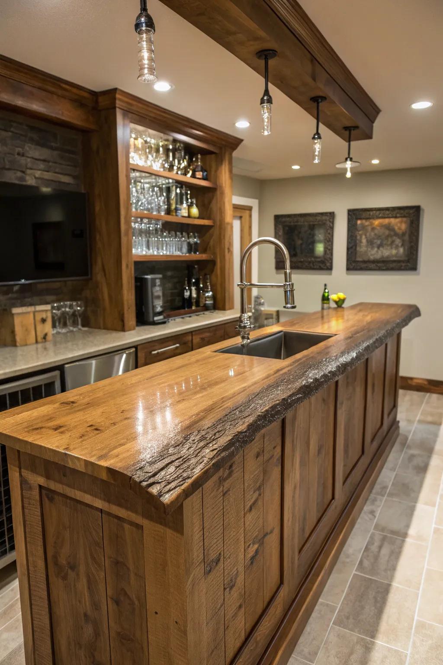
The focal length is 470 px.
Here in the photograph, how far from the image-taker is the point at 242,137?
13.5ft

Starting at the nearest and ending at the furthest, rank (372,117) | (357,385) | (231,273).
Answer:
(357,385)
(372,117)
(231,273)

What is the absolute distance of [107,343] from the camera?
291 cm

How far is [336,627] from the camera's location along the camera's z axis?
1.97 metres

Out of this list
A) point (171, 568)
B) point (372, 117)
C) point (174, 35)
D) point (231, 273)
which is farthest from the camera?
point (231, 273)

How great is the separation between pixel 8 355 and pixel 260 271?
169 inches

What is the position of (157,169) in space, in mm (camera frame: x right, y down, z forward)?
(-514, -1304, 3771)

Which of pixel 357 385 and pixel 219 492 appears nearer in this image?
pixel 219 492

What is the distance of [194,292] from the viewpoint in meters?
4.52

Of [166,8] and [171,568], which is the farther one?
[166,8]

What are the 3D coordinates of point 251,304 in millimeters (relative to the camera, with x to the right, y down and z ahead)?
(387, -365, 6070)

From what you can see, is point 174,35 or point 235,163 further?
point 235,163

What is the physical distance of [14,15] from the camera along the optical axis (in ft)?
6.62

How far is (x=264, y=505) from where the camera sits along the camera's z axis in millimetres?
1579

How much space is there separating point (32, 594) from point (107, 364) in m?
1.53

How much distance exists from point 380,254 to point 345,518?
3810 mm

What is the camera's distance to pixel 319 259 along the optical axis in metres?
5.93

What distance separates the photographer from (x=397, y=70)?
8.54 feet

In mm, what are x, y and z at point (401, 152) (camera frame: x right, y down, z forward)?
(1734, -1738, 4547)

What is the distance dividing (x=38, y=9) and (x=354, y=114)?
1940 mm

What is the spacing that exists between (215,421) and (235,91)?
2.41 metres

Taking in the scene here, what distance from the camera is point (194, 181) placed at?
4047 millimetres

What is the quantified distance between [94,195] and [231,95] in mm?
1133
